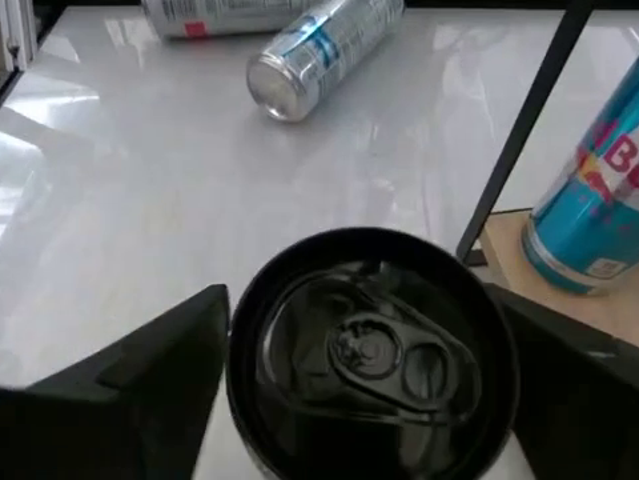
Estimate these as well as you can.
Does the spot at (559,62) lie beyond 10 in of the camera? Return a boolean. False
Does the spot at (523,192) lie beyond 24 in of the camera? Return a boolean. False
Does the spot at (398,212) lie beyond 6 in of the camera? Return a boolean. True
